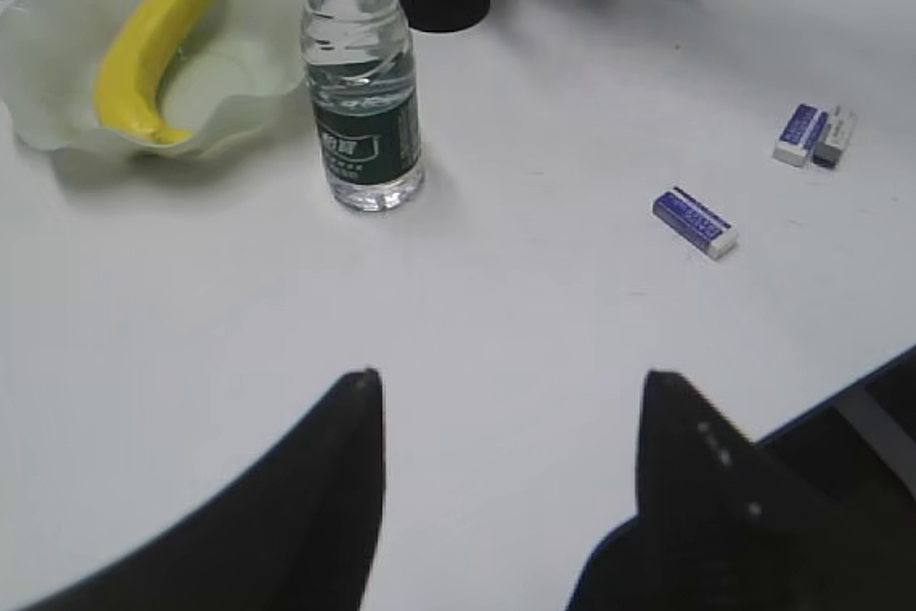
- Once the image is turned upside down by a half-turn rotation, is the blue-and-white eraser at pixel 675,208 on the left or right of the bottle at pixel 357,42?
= left
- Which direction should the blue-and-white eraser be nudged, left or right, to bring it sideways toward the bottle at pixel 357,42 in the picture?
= left
